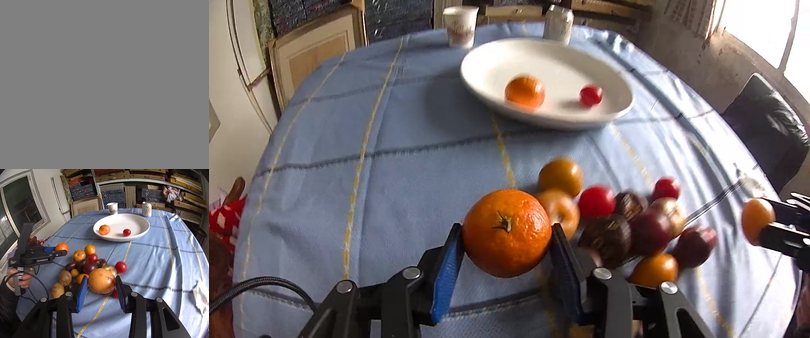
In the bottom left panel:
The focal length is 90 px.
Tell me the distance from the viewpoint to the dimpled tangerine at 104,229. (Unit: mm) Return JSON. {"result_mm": 345}
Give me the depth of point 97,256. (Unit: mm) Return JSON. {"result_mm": 269}
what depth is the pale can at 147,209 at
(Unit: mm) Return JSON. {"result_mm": 433}
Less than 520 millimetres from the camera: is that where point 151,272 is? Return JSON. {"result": true}
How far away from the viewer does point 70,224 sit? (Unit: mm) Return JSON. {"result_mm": 588}
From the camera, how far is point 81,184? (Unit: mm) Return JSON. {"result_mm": 1230}
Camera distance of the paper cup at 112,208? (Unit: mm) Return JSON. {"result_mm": 522}
